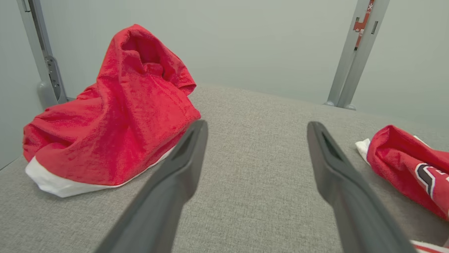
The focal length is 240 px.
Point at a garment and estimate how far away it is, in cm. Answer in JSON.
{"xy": [101, 136], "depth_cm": 22.6}
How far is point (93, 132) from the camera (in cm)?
21.9
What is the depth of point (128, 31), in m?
0.264
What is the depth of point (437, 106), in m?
0.719
